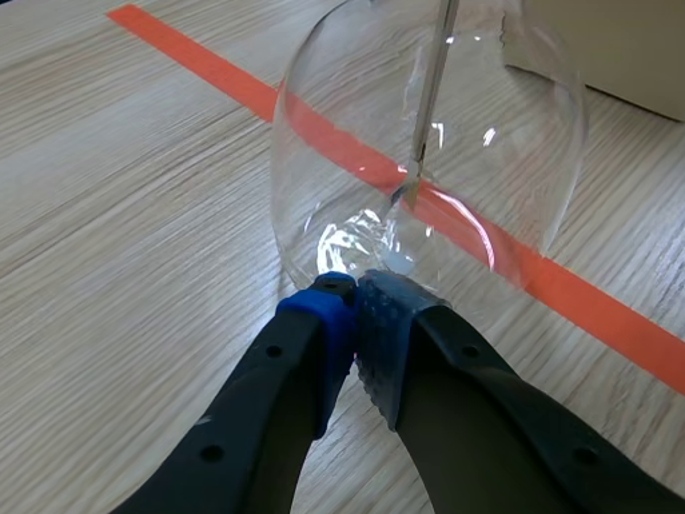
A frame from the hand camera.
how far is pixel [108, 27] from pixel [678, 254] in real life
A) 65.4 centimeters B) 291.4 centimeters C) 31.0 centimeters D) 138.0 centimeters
C
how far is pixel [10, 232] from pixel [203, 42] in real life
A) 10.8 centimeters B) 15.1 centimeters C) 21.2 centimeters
B
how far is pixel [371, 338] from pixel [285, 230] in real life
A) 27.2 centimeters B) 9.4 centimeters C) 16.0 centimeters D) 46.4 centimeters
B
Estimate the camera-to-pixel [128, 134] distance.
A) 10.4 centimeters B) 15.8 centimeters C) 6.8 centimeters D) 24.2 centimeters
D
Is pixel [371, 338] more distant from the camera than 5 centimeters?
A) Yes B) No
A
